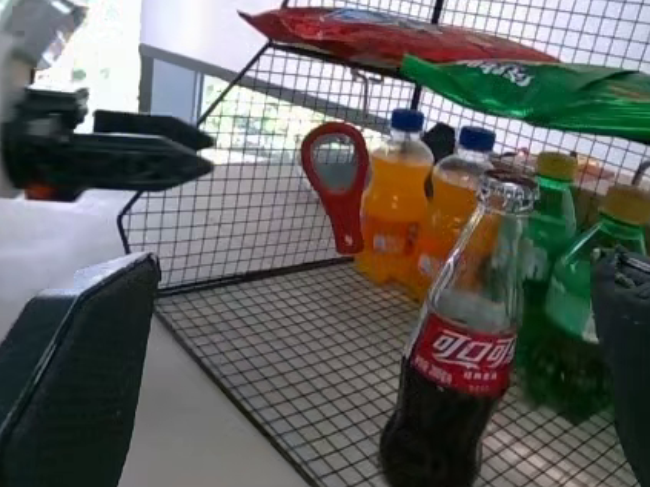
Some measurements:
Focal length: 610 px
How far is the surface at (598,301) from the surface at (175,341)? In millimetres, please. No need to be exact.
366
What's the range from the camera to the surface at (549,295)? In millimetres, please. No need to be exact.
404
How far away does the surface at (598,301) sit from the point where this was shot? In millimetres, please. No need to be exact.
98
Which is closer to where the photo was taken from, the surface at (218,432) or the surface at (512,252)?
surface at (512,252)
